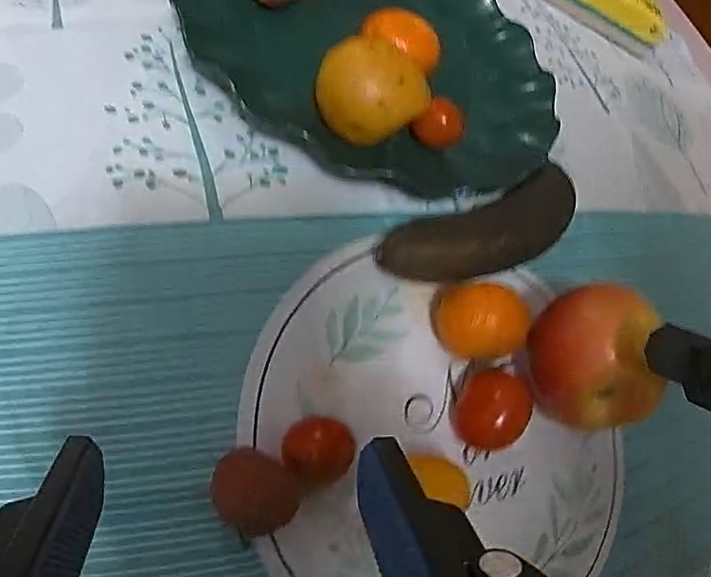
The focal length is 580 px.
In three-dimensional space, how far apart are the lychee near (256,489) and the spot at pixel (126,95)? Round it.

Close to 0.20 meters.

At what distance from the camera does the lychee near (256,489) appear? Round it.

That's 0.18 meters.

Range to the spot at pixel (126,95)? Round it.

0.26 meters, roughly.

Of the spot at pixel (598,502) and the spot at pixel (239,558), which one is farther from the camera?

The spot at pixel (598,502).

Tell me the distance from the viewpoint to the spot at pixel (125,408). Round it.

I'd say 0.20 meters.

